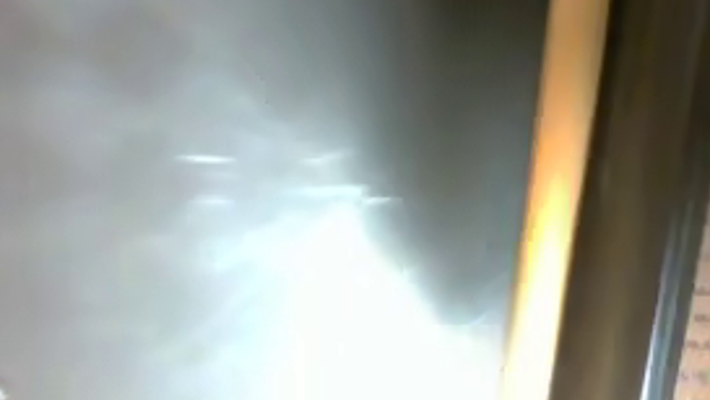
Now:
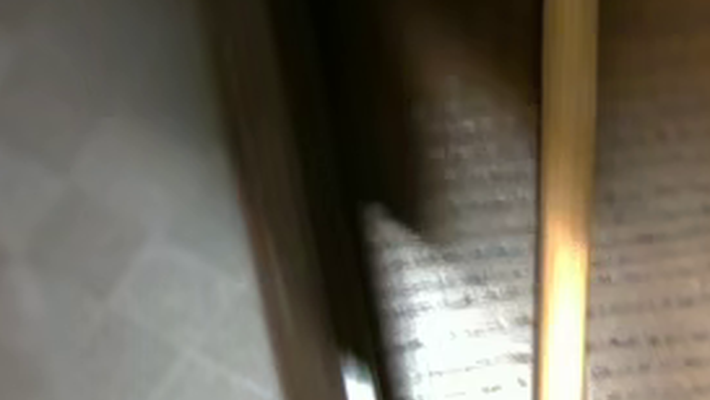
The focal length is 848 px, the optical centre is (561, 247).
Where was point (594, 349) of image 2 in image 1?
out of view
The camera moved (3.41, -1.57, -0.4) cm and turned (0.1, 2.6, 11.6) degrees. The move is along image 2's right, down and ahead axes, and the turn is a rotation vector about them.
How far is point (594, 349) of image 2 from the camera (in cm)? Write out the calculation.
In image 1: out of view, so can't triangulate
Depth ≈ 13.0 cm
